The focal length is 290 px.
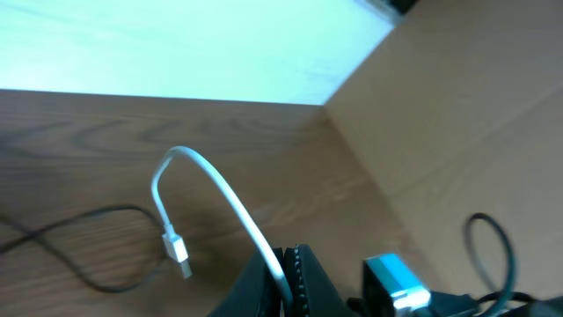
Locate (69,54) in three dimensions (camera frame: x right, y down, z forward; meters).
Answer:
(-0.333, -0.163, 0.439)

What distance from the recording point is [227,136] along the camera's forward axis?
66.9 cm

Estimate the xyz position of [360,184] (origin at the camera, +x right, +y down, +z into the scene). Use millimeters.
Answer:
(245, 81, 913)

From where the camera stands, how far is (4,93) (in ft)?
1.400

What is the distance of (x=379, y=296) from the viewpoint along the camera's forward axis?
0.615 ft

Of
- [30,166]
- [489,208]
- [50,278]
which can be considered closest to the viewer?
[50,278]

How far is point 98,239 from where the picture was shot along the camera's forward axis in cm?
38.8

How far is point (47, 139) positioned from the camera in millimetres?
425

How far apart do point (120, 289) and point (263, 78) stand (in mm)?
567

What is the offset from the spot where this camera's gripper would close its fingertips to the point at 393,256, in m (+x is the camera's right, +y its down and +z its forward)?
(0.077, 0.034, 0.102)

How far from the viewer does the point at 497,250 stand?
766 millimetres

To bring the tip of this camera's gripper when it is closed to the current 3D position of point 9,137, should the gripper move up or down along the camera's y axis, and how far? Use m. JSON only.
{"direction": "up", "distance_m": 0.063}

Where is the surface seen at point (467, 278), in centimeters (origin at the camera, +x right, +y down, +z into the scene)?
(53.7, 34.9, 82.5)

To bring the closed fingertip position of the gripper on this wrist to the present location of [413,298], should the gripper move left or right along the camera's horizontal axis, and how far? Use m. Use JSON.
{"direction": "right", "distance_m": 0.078}

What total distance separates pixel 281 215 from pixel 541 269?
0.676m

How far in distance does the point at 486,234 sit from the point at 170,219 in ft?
2.672

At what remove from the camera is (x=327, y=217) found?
71.6 cm

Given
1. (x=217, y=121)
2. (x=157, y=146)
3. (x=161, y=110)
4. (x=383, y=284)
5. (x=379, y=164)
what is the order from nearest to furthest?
(x=383, y=284) < (x=157, y=146) < (x=161, y=110) < (x=217, y=121) < (x=379, y=164)

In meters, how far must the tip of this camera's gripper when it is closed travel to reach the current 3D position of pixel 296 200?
0.593

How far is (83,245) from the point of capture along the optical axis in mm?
373

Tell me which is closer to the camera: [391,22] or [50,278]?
[50,278]

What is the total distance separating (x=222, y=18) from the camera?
20.95 inches

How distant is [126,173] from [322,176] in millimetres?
503

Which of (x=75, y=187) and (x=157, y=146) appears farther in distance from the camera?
(x=157, y=146)

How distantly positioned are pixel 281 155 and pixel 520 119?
23.62 inches

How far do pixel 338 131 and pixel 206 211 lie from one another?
65.5 cm

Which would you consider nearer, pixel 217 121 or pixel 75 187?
pixel 75 187
